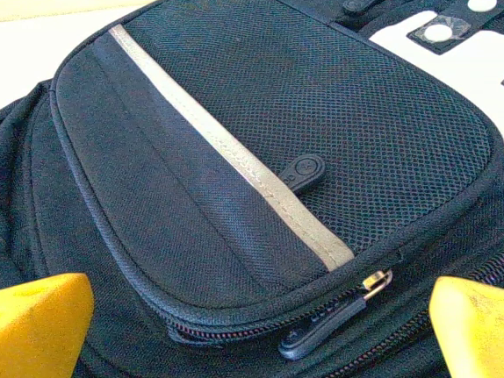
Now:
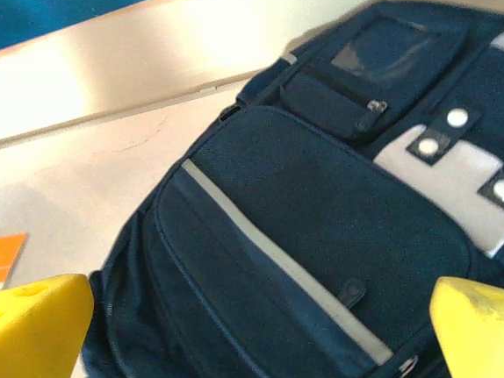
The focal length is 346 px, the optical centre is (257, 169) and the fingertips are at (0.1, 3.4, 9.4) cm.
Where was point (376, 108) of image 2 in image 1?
out of view
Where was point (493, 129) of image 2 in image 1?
out of view
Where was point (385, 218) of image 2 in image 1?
[368, 93]
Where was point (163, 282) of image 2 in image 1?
[38, 157]
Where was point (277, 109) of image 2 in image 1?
out of view
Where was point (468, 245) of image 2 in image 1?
[489, 130]
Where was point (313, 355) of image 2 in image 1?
[221, 251]
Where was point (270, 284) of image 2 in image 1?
[181, 155]
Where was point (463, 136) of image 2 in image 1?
[487, 25]
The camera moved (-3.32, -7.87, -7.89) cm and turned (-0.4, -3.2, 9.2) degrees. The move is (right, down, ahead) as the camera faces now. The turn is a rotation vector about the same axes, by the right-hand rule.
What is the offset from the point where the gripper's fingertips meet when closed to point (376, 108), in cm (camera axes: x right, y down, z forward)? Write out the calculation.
Match in image 1: out of view, so can't triangulate
Depth ≈ 30.5 cm
Right of the camera = (x - centre x) × depth / focal length = (376 - 257) × 30.5 / 346 = 10.5 cm
Down from the camera = (y - centre y) × depth / focal length = (108 - 169) × 30.5 / 346 = -5.4 cm
Offset = (right, down, depth) - fingertips = (10.5, -5.4, 30.5) - (0.1, 3.4, 9.4) = (10.4, -8.8, 21.1) cm
Is that point where the fingertips would close? no
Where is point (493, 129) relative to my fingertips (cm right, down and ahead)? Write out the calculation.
Match in image 1: out of view, so can't triangulate
Depth ≈ 25.6 cm
Right of the camera ≈ 17.7 cm
Down from the camera ≈ -3.0 cm
Offset = (right, down, depth) - fingertips = (17.7, -3.0, 25.6) - (0.1, 3.4, 9.4) = (17.6, -6.4, 16.2) cm
Is that point where the fingertips would close? no
